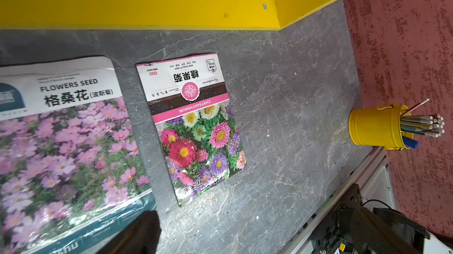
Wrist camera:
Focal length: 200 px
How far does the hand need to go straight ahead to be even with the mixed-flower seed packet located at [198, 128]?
The mixed-flower seed packet located at [198, 128] is 17 cm ahead.

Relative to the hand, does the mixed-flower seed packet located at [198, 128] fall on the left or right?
From what I can see, left.

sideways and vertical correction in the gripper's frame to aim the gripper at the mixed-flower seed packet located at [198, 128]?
The in-plane displacement from the gripper axis to the mixed-flower seed packet located at [198, 128] amounts to 8 cm left and 7 cm down.

